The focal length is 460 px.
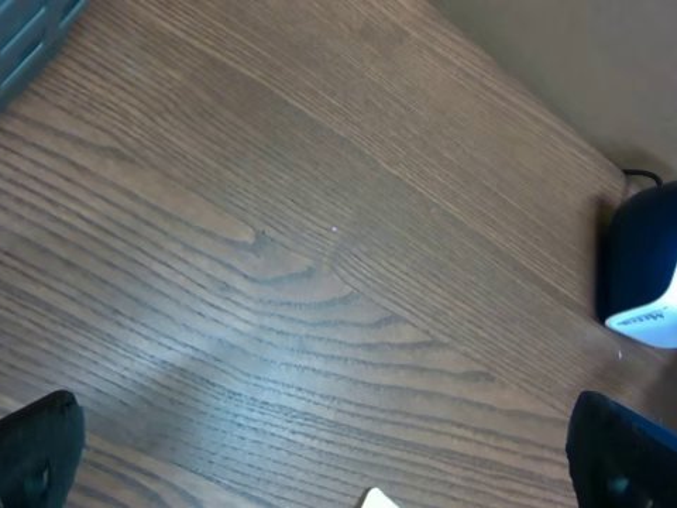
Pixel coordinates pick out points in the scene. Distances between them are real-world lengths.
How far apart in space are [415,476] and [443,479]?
0.021 m

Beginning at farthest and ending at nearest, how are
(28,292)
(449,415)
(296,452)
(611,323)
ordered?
1. (611,323)
2. (449,415)
3. (296,452)
4. (28,292)

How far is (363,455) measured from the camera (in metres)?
0.253

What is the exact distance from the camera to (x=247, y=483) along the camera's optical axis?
0.219 m

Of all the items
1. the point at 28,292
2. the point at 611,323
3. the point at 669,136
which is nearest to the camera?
the point at 28,292

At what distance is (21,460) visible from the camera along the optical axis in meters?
0.072

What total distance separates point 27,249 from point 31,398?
0.065 m

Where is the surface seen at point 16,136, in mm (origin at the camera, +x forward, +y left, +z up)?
(206, 151, 55)

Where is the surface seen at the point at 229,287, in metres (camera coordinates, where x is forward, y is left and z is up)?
(0.239, 0.058, -0.017)

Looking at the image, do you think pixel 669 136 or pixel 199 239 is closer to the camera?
pixel 199 239

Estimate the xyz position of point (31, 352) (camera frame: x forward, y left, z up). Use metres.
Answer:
(0.189, 0.131, -0.042)

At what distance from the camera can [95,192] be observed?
0.713 ft

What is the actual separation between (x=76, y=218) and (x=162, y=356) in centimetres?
7.7

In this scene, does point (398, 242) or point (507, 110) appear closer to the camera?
point (398, 242)

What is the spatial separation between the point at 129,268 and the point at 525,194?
30.4 centimetres

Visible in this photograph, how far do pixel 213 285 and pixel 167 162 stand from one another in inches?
2.75

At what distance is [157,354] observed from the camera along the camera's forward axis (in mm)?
213

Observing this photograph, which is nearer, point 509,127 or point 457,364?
point 457,364

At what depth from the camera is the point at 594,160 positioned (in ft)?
1.438

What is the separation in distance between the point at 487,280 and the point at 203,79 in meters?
0.231

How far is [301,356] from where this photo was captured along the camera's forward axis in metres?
0.249

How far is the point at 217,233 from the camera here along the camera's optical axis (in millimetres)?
243

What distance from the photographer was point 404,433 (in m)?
0.269
